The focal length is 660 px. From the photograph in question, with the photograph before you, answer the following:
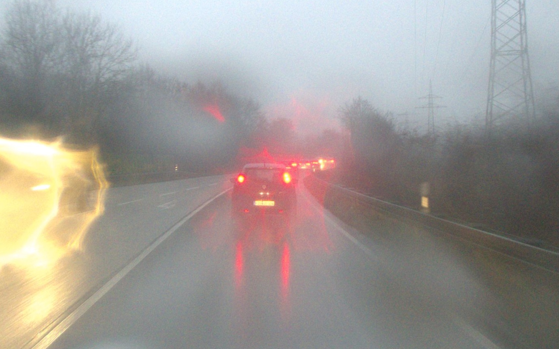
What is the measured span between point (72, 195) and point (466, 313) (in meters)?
13.9

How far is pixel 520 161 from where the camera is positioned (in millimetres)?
15016

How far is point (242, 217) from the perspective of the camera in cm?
1551

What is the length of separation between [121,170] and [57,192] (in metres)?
22.0

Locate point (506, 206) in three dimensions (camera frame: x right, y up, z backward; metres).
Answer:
(5.17, -0.70, -15.19)

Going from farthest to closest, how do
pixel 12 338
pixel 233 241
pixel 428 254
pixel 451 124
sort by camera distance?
pixel 451 124
pixel 233 241
pixel 428 254
pixel 12 338

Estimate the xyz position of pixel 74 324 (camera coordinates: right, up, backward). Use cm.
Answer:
(-192, -134, -617)

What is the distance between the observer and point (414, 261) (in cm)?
1052

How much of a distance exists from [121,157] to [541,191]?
29927mm

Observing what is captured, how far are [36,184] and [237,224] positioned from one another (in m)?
6.19

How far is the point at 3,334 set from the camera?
19.6ft

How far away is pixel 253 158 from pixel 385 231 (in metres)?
3.51

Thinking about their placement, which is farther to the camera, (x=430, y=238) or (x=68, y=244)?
(x=430, y=238)

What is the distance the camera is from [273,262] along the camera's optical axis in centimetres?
1540

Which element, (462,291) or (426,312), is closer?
(462,291)

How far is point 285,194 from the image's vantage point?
50.8 ft

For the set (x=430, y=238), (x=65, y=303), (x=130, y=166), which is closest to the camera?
(x=65, y=303)

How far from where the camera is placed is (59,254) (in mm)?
10542

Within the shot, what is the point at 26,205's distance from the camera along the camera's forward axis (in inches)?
702

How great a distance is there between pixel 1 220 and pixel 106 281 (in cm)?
1089

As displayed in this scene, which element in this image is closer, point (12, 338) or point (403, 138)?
point (12, 338)

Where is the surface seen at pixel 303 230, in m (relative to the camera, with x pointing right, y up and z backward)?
(0.56, -1.23, -15.34)

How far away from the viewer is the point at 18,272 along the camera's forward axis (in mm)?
8825
